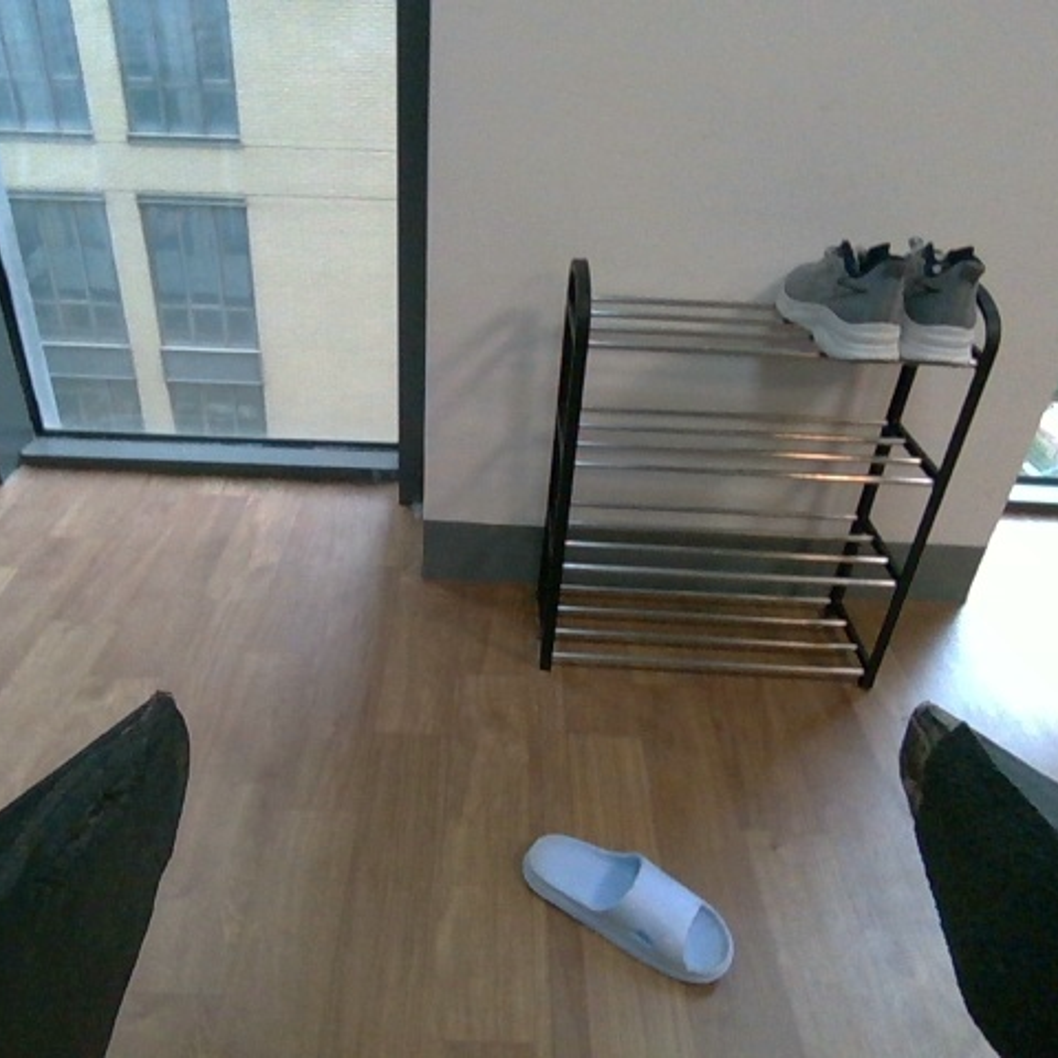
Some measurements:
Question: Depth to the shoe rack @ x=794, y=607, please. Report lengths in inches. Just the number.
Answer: 47.9

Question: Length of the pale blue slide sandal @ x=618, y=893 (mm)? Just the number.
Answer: 193

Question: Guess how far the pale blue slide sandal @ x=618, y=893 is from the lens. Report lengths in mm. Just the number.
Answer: 783

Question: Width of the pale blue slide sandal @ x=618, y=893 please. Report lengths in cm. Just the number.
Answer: 7.6

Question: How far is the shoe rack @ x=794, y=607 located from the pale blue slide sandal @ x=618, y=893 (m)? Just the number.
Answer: 0.584

